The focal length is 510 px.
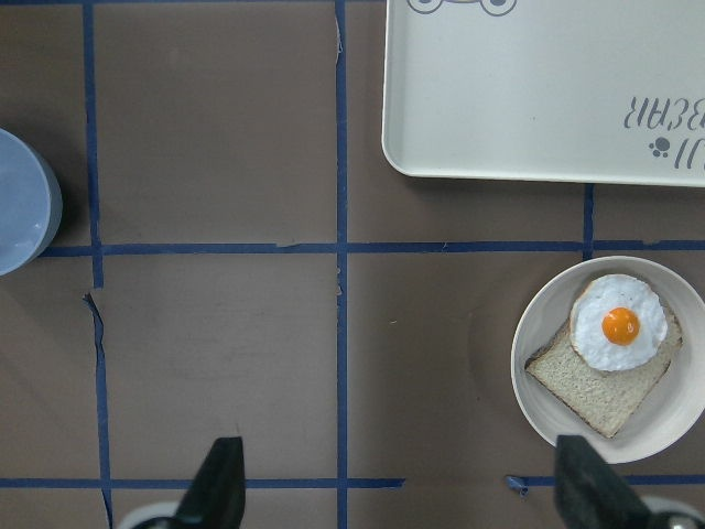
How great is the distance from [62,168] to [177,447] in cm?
30.0

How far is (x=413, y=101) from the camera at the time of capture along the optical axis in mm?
490

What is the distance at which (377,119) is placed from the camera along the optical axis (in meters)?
0.493

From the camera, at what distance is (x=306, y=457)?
0.518 meters

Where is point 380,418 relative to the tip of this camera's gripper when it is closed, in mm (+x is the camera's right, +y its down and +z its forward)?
(13, 95, 354)

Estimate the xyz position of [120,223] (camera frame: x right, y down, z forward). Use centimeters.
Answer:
(-23.0, -4.3, 50.0)

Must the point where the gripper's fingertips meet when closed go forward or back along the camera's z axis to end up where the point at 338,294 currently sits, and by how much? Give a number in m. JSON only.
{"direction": "forward", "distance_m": 0.346}

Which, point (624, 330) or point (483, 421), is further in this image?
point (483, 421)

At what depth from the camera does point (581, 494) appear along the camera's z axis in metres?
0.129

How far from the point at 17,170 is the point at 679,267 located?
646 millimetres

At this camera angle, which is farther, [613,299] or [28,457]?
[28,457]

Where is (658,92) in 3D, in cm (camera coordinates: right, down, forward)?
(29.1, -16.8, 49.0)

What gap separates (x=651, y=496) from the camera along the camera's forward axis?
52.1cm

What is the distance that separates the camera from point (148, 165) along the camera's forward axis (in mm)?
496

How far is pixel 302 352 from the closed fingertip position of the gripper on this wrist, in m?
0.357

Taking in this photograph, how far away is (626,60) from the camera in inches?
19.20

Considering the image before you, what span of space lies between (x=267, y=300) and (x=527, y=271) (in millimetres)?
258

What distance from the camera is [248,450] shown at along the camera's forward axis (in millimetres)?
517

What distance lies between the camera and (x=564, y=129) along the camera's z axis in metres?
0.492

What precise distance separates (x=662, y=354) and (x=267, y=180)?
1.371 feet

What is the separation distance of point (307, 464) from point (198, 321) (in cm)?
18.2

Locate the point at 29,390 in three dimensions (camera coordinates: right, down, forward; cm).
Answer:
(-32.8, 12.5, 51.2)

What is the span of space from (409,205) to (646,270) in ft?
0.762

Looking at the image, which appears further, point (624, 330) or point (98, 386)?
point (98, 386)

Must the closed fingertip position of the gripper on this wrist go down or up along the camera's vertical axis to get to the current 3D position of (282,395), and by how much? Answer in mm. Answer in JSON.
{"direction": "down", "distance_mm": 72}
